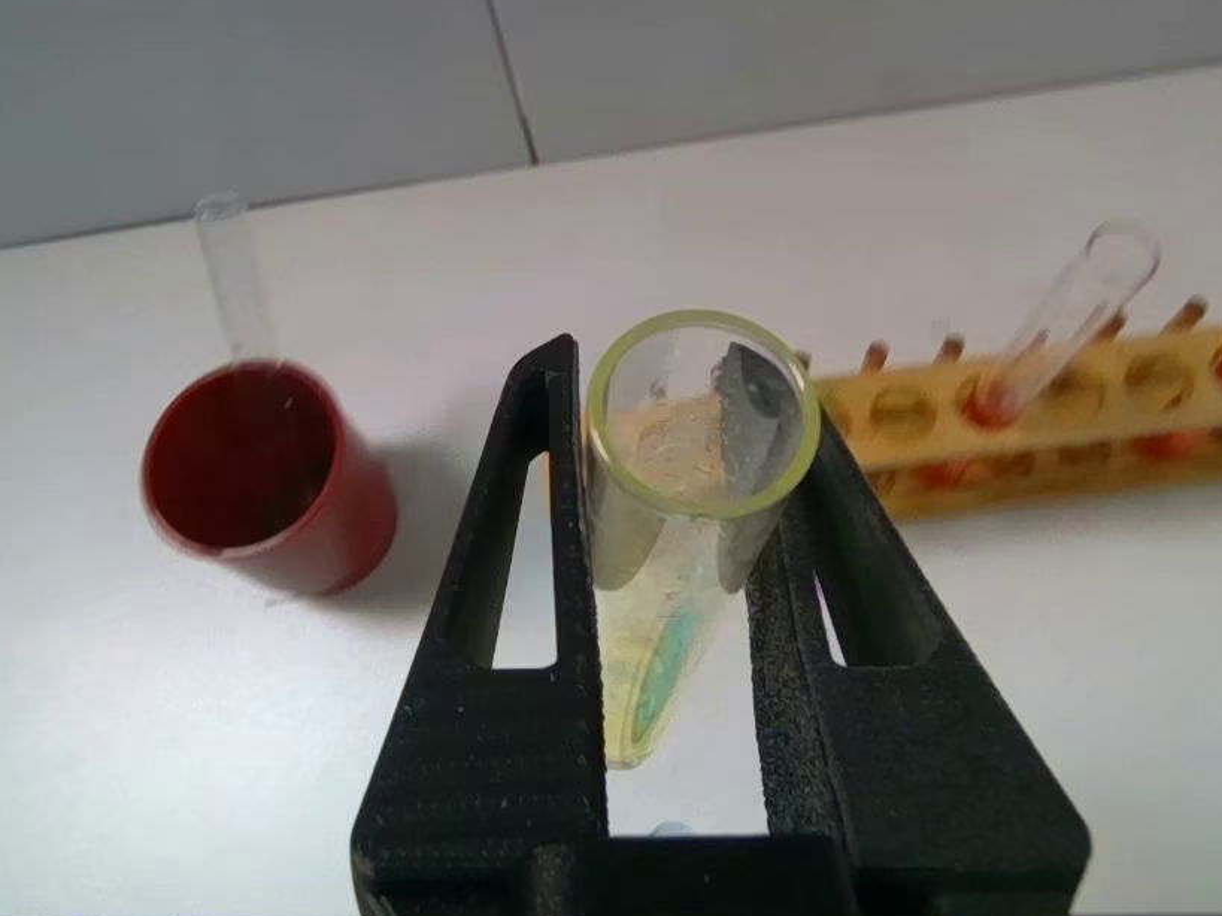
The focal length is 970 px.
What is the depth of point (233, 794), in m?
0.406
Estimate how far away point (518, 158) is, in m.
0.518
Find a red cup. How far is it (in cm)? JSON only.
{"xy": [263, 473], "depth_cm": 44.1}
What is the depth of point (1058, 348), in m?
0.280
